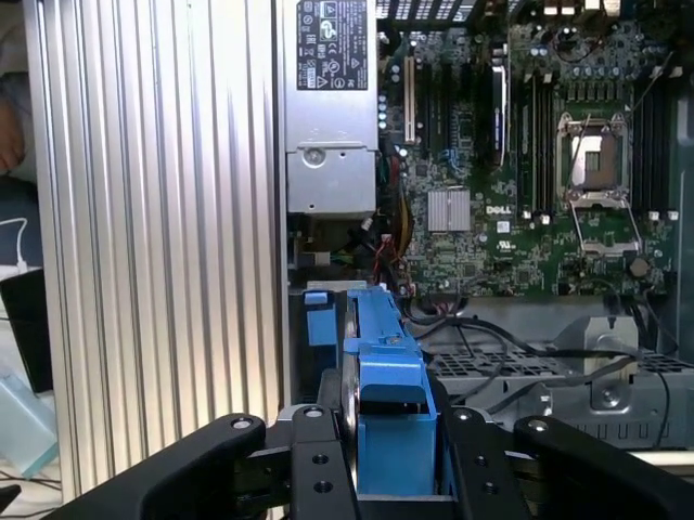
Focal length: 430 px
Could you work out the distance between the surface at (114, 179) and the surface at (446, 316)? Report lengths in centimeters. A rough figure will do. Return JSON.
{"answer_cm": 40}
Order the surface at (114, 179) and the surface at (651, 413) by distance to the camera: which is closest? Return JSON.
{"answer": "surface at (651, 413)"}
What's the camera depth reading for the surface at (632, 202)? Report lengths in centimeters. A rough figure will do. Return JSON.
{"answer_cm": 45}
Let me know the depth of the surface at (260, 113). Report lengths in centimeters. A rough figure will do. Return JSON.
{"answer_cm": 48}
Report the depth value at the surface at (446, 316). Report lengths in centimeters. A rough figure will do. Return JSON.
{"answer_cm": 46}
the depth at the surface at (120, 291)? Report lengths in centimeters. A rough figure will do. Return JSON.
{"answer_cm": 48}
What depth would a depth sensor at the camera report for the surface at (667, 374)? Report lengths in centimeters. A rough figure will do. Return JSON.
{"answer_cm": 38}
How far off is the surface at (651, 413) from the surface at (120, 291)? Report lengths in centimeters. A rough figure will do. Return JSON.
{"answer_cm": 55}
